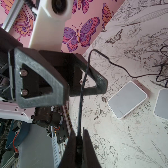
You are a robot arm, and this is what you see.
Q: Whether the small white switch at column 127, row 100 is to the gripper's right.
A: Yes.
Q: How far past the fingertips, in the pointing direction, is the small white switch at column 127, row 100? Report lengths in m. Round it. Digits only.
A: 0.17
